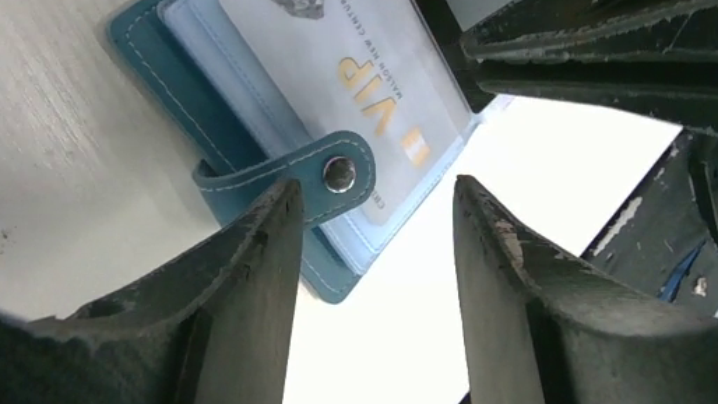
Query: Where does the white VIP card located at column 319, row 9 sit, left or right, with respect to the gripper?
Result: Left
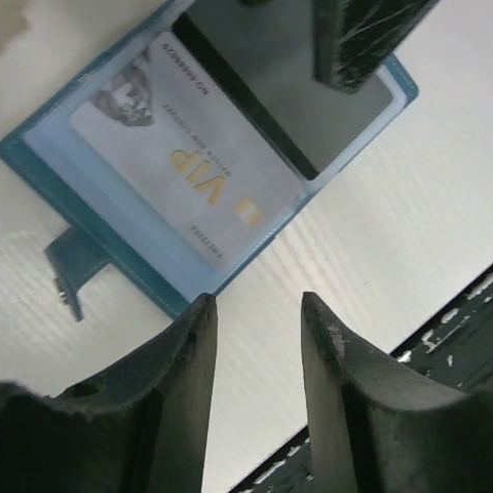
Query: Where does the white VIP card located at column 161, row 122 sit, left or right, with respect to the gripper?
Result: Left
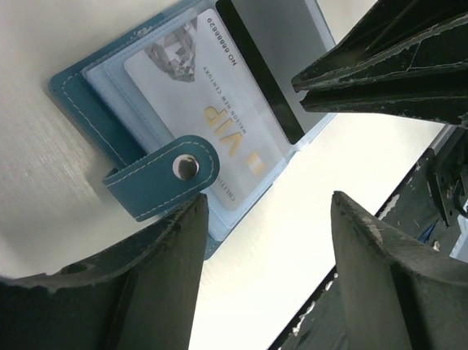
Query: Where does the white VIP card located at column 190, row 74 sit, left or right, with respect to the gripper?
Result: Left
